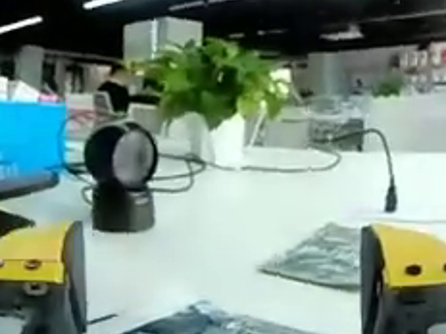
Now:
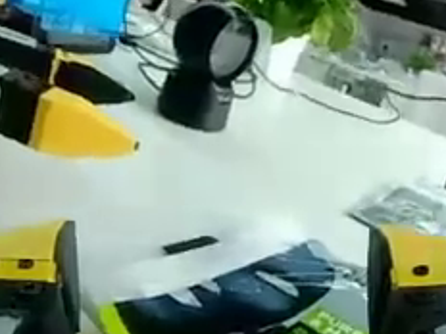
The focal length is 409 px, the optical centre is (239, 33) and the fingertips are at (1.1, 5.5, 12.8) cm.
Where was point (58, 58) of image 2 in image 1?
out of view
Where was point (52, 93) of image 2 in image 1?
out of view
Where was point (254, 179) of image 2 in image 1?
[165, 262]
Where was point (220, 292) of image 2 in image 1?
out of view
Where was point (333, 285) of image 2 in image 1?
out of view
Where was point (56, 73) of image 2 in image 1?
out of view
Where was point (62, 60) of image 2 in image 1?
out of view
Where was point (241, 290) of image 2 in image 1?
out of view
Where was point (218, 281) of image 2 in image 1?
out of view
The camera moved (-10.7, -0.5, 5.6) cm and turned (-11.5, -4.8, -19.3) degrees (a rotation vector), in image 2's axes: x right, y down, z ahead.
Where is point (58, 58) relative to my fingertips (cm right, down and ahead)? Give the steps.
Same point in image 1: out of view, so can't triangulate
Estimated depth ≈ 23.0 cm
Right of the camera ≈ -11.0 cm
Down from the camera ≈ 1.5 cm
Offset = (right, down, depth) - fingertips = (-11.0, 1.5, 23.0) - (1.1, 5.5, 12.8) = (-12.1, -4.0, 10.2) cm
Between the fingers? no
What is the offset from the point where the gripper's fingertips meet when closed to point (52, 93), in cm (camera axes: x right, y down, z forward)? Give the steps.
Same point in image 1: out of view, so can't triangulate
Estimated depth ≈ 16.6 cm
Right of the camera ≈ -8.3 cm
Down from the camera ≈ 2.6 cm
Offset = (right, down, depth) - fingertips = (-8.3, 2.6, 16.6) - (1.1, 5.5, 12.8) = (-9.4, -2.9, 3.8) cm
Between the fingers? no
